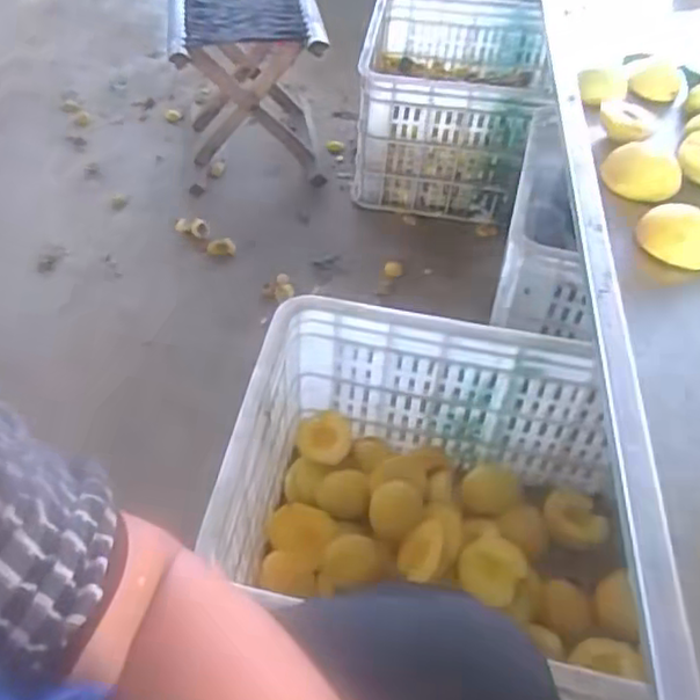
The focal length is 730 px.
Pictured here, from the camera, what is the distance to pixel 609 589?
0.93m

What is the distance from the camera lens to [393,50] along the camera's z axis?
1519 millimetres

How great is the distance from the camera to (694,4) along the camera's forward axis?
4.020ft

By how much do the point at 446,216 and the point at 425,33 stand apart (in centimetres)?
40.2

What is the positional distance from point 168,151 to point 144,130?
0.09 meters

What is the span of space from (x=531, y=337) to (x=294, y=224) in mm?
684

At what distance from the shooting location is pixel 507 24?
1468 mm

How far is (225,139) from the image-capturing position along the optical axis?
1.49 m

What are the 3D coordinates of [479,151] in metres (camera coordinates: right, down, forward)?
(0.227, -0.356, 1.314)

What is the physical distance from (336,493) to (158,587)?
23.61 inches

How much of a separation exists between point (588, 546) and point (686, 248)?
0.42m

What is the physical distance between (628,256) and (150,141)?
1113mm

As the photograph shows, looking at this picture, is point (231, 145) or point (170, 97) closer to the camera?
point (231, 145)

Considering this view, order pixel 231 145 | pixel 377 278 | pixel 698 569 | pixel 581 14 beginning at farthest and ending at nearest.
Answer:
pixel 231 145
pixel 377 278
pixel 581 14
pixel 698 569

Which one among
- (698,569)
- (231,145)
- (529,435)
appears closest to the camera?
(698,569)

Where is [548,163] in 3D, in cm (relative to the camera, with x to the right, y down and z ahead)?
(33.0, -31.5, 125.6)

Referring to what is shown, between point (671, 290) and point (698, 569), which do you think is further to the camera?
point (671, 290)

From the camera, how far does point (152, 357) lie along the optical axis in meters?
1.15

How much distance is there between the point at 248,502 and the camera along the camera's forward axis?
775mm

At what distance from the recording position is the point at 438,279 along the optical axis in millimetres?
1320

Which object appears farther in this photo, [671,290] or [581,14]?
[581,14]

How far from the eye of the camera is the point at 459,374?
884 millimetres

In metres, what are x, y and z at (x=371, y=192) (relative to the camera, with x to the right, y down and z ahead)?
(0.040, -0.306, 1.413)
